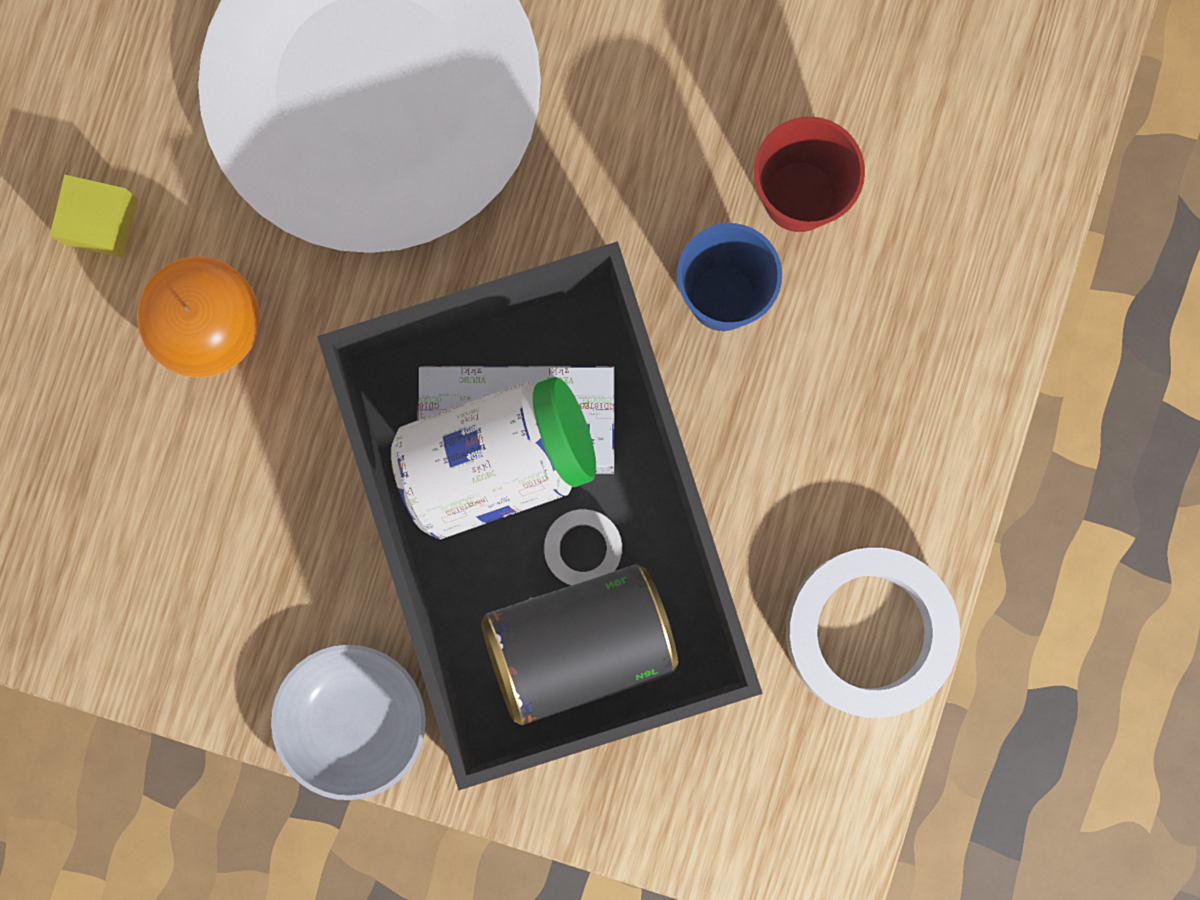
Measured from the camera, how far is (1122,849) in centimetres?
231.4

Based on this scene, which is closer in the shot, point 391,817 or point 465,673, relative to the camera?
point 465,673

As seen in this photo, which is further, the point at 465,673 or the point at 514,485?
the point at 465,673

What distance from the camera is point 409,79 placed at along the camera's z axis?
172.9 cm

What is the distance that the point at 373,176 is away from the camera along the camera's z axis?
5.660ft

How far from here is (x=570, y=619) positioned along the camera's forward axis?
1.58 metres

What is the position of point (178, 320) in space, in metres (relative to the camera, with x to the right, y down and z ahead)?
(-0.275, -0.084, 1.650)

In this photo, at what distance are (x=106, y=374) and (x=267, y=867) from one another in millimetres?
741

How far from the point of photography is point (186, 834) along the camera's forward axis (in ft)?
7.63

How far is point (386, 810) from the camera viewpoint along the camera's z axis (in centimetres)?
232.4

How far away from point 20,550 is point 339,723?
247mm

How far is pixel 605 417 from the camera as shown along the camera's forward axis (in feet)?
5.38

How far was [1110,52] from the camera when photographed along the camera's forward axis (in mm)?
1730

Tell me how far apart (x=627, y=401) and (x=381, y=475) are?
17.7cm

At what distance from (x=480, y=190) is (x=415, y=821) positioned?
809 millimetres

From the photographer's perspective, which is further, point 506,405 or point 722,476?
point 722,476

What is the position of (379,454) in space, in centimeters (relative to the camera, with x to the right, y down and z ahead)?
(-14.9, 0.3, 170.5)
